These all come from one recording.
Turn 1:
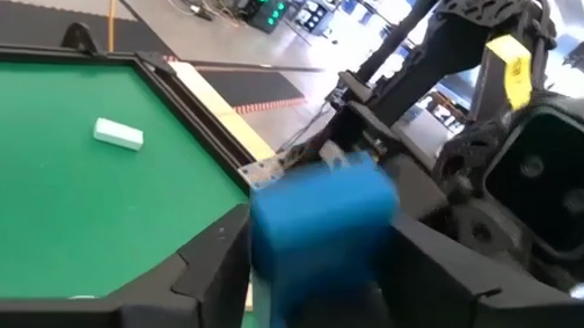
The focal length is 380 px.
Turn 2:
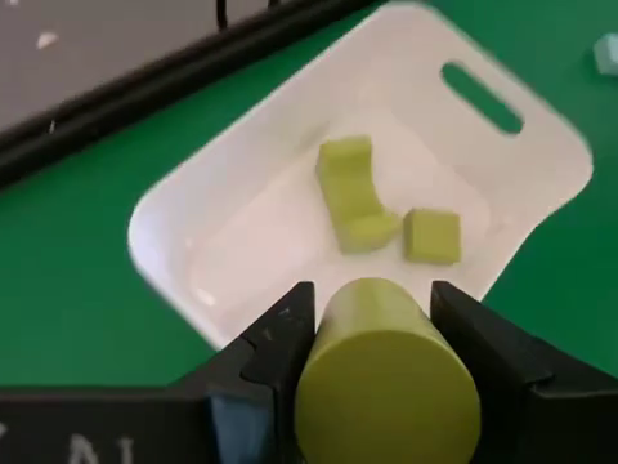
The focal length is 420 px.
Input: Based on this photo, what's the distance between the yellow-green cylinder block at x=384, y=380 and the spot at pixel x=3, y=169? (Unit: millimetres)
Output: 257 millimetres.
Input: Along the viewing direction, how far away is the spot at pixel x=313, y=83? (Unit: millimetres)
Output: 209 millimetres.
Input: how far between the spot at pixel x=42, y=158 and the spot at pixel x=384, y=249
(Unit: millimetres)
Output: 207 millimetres.
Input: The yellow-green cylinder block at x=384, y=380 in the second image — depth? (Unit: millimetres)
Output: 65 millimetres.
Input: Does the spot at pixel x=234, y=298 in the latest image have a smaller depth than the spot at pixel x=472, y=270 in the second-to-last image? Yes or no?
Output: No.
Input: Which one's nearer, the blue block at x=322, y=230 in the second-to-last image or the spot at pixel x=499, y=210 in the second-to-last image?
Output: The blue block at x=322, y=230 in the second-to-last image.
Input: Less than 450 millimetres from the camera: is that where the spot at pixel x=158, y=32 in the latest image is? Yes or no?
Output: Yes.
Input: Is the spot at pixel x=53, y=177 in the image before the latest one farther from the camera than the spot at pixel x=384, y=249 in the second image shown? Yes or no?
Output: Yes.
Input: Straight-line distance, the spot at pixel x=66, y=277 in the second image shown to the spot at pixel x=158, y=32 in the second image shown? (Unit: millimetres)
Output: 170 millimetres.
